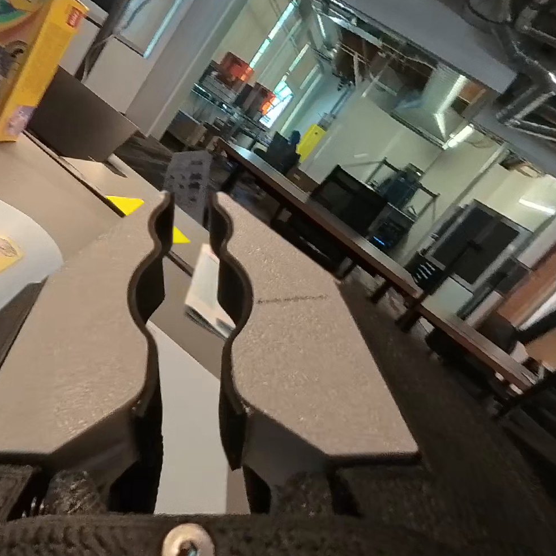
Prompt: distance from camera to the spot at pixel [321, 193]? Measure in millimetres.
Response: 3292

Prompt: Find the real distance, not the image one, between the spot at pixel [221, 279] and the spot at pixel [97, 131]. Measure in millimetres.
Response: 505

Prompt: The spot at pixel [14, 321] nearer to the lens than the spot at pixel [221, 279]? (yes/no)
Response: Yes

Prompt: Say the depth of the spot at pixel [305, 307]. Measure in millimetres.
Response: 93

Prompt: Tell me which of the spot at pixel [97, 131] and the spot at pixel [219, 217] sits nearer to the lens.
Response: spot at pixel [219, 217]

